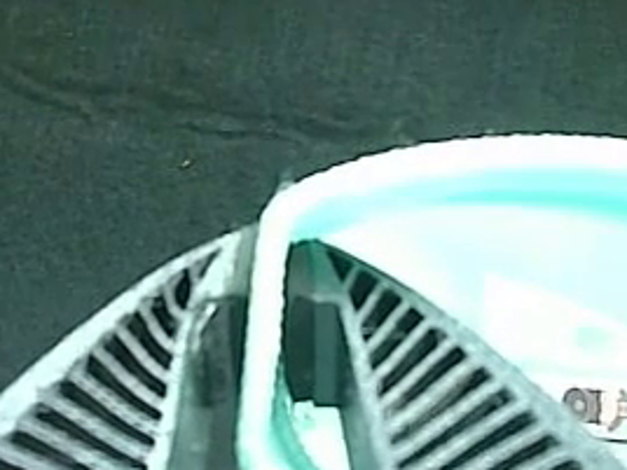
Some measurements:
Input: i need the depth for the point at (36, 202)
In m, please. A rough figure will do. Just the number.
Output: 0.37
Input: Could you estimate how far the point at (5, 211) is from the camera in m? A rough figure will do. Just the number.
Output: 0.37
Input: Say which is nearer to the lens: the point at (452, 405) or the point at (22, 293).
Output: point at (452, 405)
